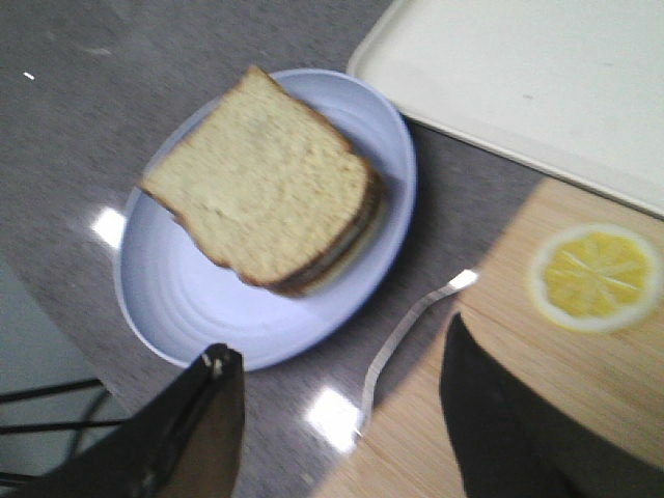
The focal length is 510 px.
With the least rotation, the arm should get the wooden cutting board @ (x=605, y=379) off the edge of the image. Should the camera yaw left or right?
left
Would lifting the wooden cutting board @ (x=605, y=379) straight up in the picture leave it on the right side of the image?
yes
